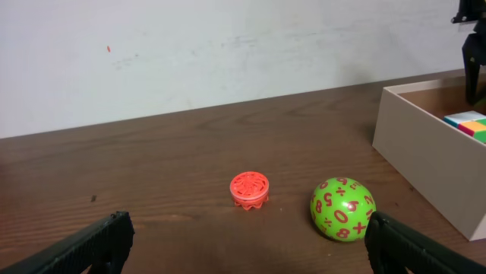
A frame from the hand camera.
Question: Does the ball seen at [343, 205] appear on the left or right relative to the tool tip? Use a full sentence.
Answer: For alignment with the ball seen at [343, 205], the direction of travel is right.

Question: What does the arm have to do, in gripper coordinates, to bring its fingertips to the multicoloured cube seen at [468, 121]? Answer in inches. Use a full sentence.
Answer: In the end effector's own frame, reaching the multicoloured cube seen at [468, 121] takes a move of 11 in to the right, 2 in down and 8 in forward.

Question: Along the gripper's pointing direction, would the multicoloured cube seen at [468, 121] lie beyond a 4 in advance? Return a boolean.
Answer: true

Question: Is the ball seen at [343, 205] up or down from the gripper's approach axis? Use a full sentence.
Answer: For pointing at the ball seen at [343, 205], the required vertical shift in the tool frame is down.

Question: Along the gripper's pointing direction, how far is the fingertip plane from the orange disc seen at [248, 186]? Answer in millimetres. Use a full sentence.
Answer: Moving straight along its axis, the tool tip reaches the level of the orange disc seen at [248, 186] after 190 mm.

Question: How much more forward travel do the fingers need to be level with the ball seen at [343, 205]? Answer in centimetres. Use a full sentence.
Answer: For the fingertips to be even with the ball seen at [343, 205], the arm must advance 11 cm.

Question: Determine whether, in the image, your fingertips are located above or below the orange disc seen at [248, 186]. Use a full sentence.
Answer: The fingertips appear below the orange disc seen at [248, 186] in the image.

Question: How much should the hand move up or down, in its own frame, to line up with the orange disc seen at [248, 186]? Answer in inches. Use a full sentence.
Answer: The TCP, moving up or down in the end effector's frame to center on the orange disc seen at [248, 186], needs to go 5 in down.

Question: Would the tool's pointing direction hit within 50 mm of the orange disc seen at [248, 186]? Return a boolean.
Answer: false

